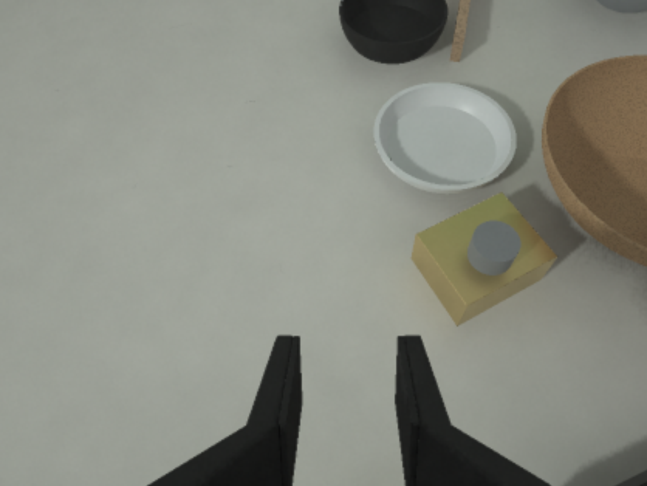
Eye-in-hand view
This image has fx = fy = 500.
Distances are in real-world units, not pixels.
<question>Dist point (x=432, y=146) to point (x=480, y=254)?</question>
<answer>approx. 12.0 cm</answer>
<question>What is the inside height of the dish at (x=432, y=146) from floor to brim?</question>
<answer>approx. 1.4 cm</answer>
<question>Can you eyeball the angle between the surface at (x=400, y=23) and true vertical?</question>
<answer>approx. 90 degrees</answer>
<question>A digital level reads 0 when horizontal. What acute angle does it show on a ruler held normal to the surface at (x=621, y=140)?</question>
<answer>approx. 47 degrees</answer>
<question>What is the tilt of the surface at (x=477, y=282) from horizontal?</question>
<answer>approx. 1 degree</answer>
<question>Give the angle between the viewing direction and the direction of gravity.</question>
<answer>approx. 29 degrees</answer>
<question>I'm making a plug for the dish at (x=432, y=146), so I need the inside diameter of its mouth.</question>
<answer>approx. 9.2 cm</answer>
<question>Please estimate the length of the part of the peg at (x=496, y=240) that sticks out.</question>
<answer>approx. 1.6 cm</answer>
